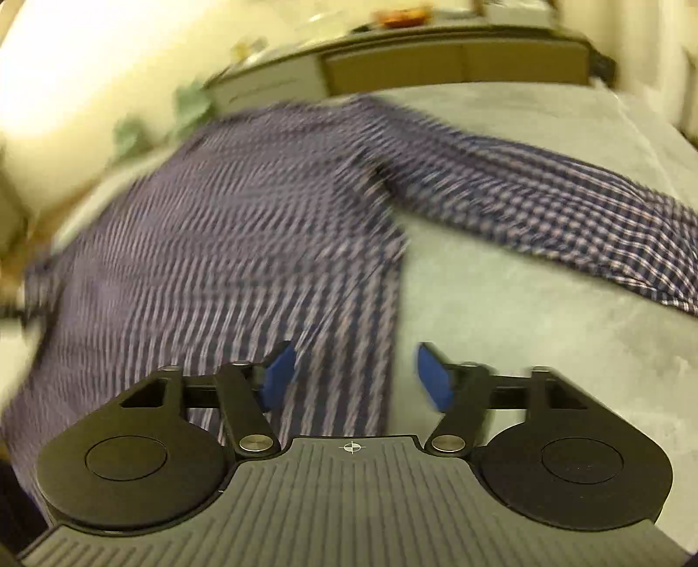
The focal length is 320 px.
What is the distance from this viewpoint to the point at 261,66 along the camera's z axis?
3.786 feet

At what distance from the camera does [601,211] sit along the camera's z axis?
0.623ft

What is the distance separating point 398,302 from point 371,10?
1.601 m

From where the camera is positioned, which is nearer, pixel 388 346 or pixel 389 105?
pixel 388 346

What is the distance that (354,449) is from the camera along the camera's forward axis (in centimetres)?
5.9

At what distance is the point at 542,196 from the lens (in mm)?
214

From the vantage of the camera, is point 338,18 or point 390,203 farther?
point 338,18

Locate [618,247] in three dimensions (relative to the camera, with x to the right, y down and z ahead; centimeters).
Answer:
(18.0, -2.5, 16.9)

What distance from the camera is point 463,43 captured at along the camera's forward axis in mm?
928

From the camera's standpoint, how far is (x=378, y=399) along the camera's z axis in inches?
6.14

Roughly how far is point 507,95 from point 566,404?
0.431 meters

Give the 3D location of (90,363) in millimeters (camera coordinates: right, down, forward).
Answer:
(-240, 72, 211)

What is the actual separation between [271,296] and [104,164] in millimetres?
3011

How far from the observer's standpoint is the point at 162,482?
1.69 inches

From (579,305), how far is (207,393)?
0.617 ft

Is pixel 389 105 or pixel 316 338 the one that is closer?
pixel 316 338

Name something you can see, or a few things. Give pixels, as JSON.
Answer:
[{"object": "shirt", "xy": [209, 244]}]

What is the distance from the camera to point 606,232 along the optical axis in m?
0.177
